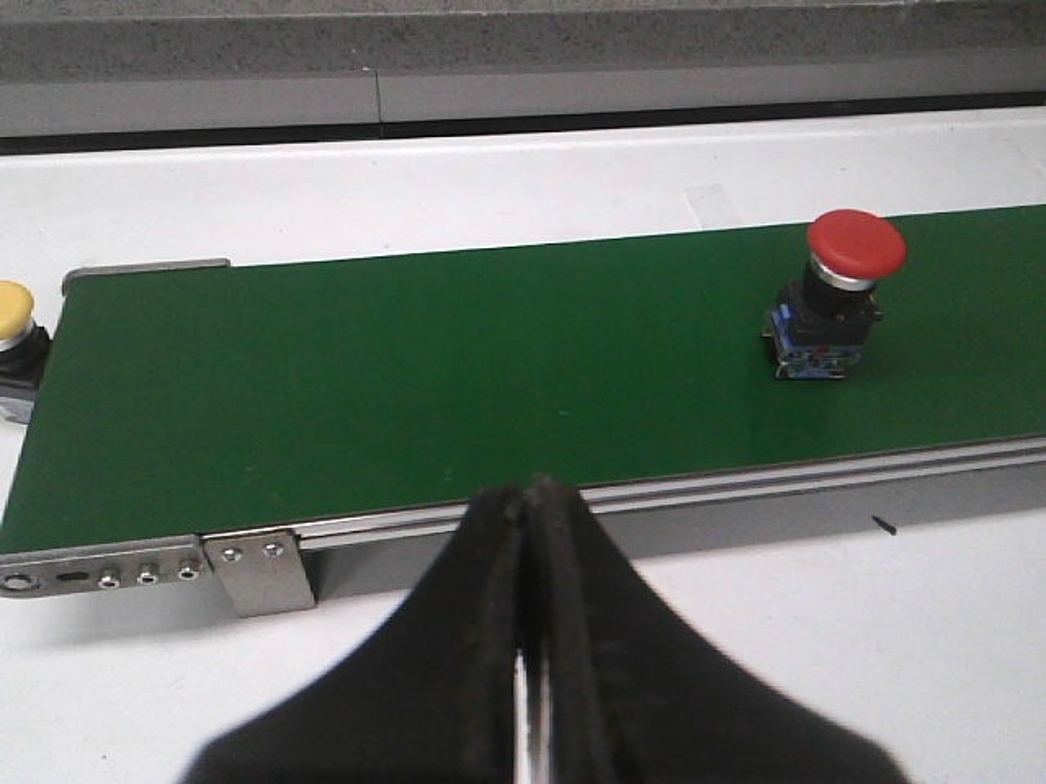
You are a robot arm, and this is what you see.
Query: Sweeping the red button @ (x=855, y=244) closer to the yellow button @ (x=17, y=301): fingers go on which side of the red button @ (x=855, y=244), right or left, in the camera view?
Result: right
Query: Would a robot be mistaken if it reported that the yellow button @ (x=17, y=301) appears right of the red button @ (x=855, y=244) in the camera image?
Result: yes
